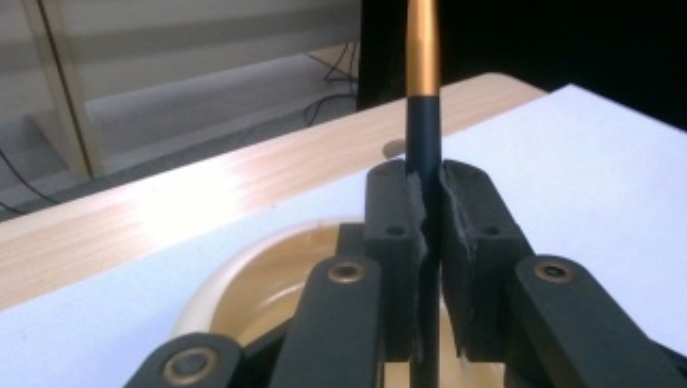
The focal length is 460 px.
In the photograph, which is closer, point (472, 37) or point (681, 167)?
point (681, 167)

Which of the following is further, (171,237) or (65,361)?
(171,237)

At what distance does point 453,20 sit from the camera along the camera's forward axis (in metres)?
1.262

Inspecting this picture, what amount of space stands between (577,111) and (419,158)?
17.16 inches

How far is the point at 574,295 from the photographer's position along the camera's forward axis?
64mm

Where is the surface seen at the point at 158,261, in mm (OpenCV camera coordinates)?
(-100, 36, 262)

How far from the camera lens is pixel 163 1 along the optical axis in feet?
4.117

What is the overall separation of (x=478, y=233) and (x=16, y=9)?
130.3 cm

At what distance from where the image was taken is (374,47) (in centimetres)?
134.2

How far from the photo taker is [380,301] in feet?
0.213

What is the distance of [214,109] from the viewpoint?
165.8cm

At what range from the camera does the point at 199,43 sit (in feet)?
4.561

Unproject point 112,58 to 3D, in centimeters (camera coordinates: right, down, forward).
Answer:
(-61.0, -36.0, 125.3)

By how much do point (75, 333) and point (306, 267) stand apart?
14.1 centimetres

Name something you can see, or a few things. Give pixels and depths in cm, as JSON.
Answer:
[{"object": "pot", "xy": [248, 288], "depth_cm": 13.2}]

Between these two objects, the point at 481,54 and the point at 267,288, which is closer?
the point at 267,288

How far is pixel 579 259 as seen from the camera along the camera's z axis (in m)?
0.283

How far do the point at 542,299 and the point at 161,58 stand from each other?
144.3 cm
